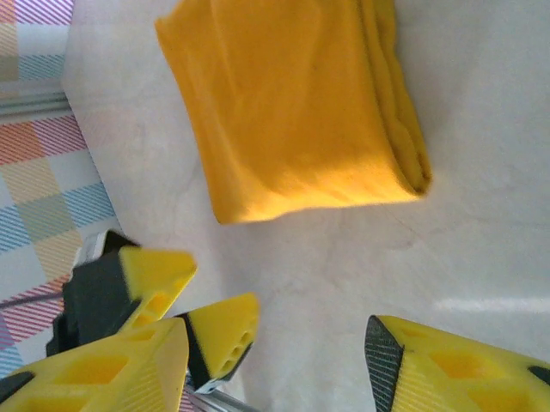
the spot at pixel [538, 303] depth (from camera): 7 inches.
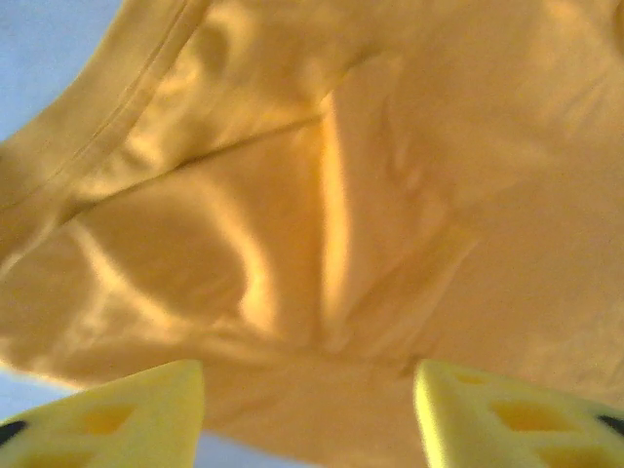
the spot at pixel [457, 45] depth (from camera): 8 inches.
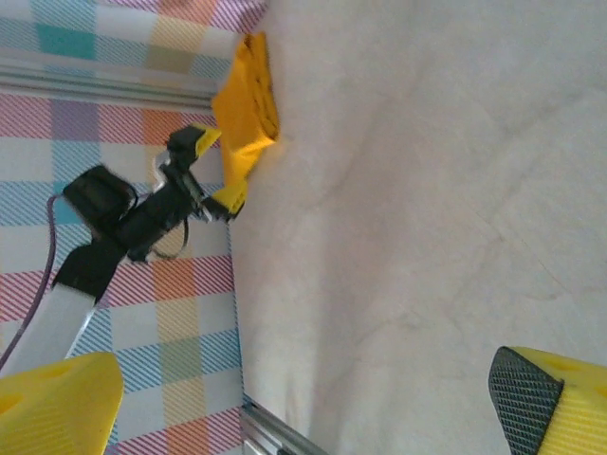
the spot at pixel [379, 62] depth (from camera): 16 inches.
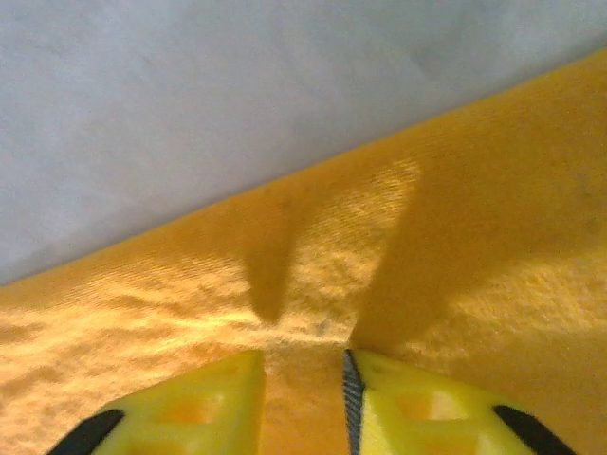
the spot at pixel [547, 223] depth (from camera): 3 inches.
